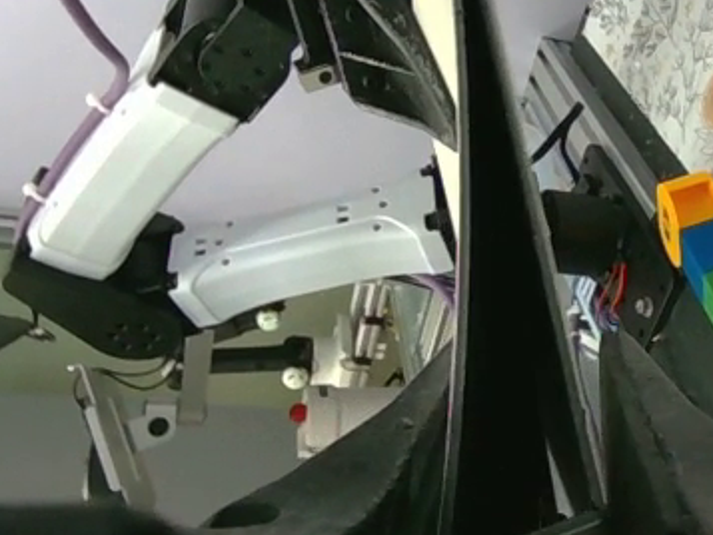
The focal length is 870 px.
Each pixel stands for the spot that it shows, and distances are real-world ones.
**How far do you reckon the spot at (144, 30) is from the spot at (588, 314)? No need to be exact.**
49 centimeters

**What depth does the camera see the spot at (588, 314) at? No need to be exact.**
67 centimeters

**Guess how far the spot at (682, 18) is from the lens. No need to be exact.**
59 centimeters

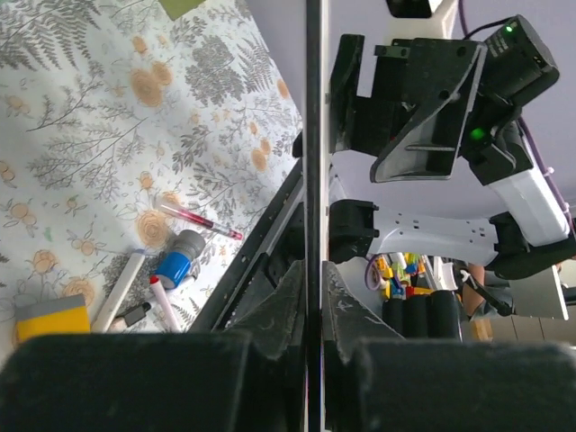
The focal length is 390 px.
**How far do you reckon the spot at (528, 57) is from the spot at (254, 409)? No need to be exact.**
38 centimeters

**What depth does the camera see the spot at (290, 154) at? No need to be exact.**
75 centimeters

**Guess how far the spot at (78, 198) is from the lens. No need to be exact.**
37 centimeters

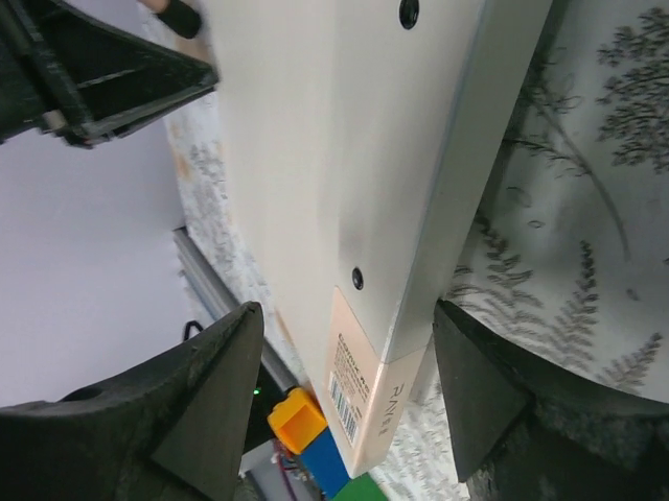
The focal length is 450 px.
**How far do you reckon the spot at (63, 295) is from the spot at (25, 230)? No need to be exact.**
11 centimeters

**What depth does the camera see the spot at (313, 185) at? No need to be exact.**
19 centimeters

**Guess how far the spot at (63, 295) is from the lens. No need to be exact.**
61 centimeters

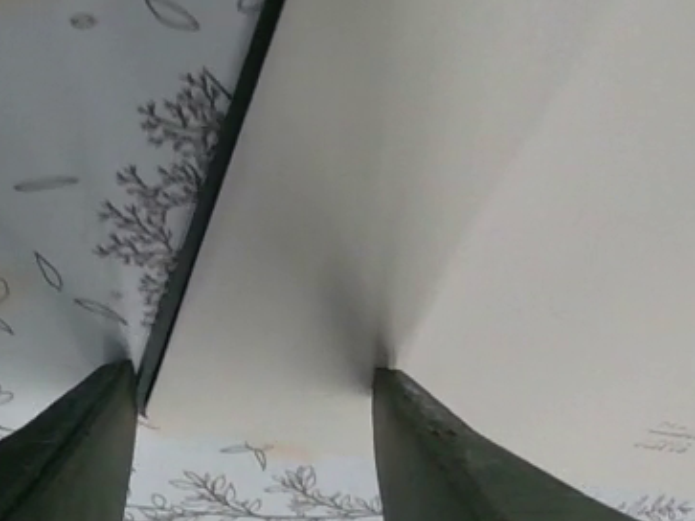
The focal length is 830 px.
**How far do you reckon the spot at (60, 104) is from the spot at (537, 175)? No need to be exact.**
7 centimeters

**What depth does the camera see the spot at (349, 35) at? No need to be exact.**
11 centimeters

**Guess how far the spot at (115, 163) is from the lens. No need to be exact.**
12 centimeters

